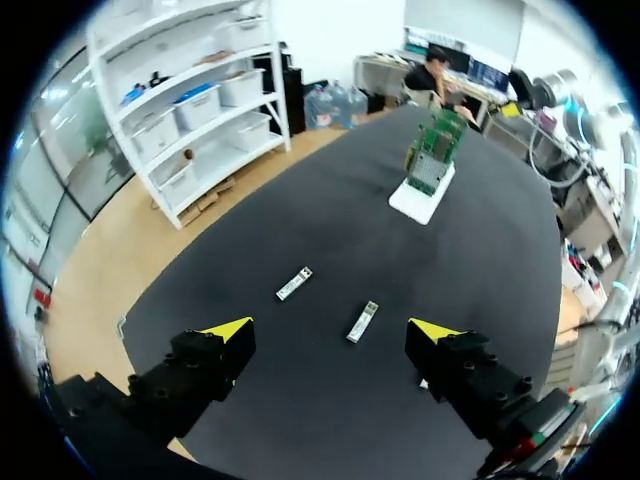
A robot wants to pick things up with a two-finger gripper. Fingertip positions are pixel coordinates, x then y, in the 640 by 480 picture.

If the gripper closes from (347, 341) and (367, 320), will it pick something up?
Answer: No

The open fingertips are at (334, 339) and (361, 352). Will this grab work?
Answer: No

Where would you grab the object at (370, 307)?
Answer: [[350, 315], [374, 329]]

